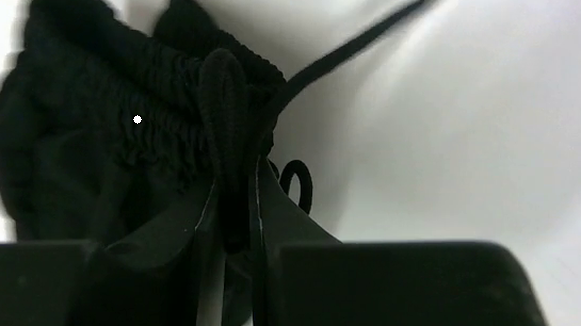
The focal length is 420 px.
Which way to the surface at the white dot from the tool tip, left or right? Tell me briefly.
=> Left, as far as I can tell.
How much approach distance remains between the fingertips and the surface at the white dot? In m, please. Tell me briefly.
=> 0.028 meters or so.
